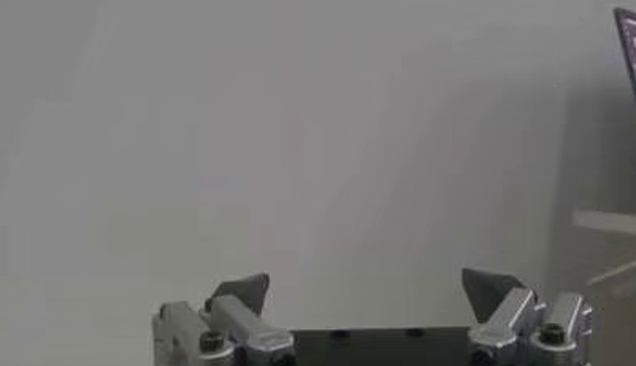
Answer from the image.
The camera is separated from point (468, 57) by 635 mm.
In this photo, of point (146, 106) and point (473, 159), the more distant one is point (473, 159).
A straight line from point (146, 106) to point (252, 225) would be 164 mm long.
